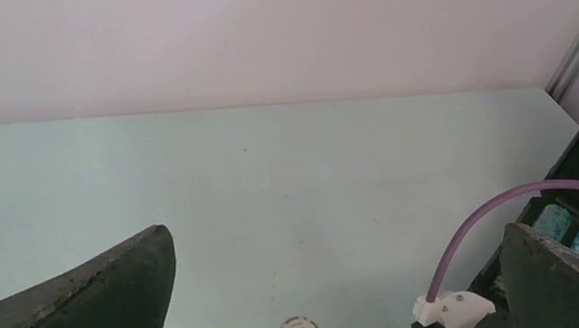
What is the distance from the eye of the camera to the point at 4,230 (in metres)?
0.603

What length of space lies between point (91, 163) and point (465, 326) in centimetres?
47.2

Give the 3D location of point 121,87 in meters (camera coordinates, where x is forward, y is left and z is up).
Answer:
(0.729, 0.209, 0.096)

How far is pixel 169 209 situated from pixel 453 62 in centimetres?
51.2

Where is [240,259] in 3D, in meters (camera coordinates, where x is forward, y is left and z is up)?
(0.624, 0.052, -0.104)

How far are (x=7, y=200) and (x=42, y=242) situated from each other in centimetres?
7.0

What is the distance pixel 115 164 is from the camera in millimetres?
689

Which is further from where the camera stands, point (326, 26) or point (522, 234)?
point (326, 26)

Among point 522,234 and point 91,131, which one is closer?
point 522,234

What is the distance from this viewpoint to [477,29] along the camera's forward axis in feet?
2.802

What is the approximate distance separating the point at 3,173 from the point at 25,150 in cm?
4.2

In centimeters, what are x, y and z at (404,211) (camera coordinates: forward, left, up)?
(71.8, -14.9, -6.2)

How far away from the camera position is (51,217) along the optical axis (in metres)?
0.623

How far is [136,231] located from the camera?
0.627m

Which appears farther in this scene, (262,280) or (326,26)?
(326,26)

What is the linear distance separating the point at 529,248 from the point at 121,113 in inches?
27.43

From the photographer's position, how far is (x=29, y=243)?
1.956 feet

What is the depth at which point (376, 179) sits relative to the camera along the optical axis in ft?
2.467

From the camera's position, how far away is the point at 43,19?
0.640 m

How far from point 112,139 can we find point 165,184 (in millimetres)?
97

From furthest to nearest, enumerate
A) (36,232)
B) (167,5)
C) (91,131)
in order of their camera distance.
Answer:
(91,131), (167,5), (36,232)

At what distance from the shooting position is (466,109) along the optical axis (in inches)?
35.78

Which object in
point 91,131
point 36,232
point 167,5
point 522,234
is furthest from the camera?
point 91,131
